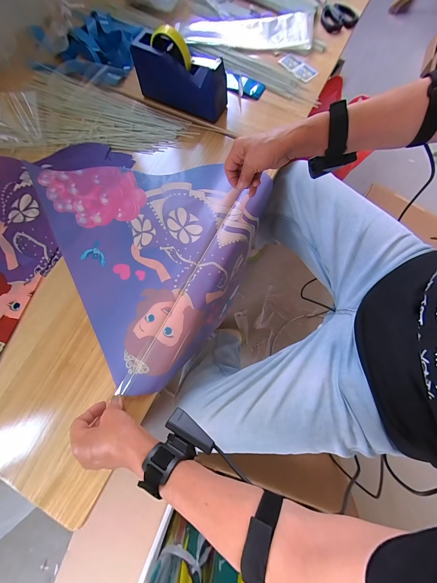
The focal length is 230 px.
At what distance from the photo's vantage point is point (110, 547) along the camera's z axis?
0.501m

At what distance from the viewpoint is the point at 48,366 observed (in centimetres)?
40.4

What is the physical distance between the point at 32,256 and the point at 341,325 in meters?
0.614

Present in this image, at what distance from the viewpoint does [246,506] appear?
0.223m

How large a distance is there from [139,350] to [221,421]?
0.189m

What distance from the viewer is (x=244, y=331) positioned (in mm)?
903

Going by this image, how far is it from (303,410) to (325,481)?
272mm

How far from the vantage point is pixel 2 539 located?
745mm

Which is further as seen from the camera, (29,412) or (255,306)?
(255,306)

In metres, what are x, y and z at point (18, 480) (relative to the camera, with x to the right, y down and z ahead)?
(-0.315, 0.298, 0.356)

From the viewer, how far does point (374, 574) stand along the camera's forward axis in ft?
0.495

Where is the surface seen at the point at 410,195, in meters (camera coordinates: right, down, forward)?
(0.785, -0.391, 0.922)

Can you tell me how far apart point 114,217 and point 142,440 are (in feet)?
1.362

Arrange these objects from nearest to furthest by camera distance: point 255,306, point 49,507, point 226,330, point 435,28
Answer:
point 49,507
point 226,330
point 255,306
point 435,28

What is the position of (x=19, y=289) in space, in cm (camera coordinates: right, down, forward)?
(-38.4, -0.5, 43.6)

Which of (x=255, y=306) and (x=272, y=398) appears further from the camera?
(x=255, y=306)

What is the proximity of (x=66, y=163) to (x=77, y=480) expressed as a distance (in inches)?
24.46

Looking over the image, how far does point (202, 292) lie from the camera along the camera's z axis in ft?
1.400

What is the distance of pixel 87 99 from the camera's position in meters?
0.560

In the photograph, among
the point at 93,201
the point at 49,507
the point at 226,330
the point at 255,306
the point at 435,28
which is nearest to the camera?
the point at 49,507

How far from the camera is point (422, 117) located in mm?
286

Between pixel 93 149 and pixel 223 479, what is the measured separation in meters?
0.671

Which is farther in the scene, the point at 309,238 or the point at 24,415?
the point at 309,238
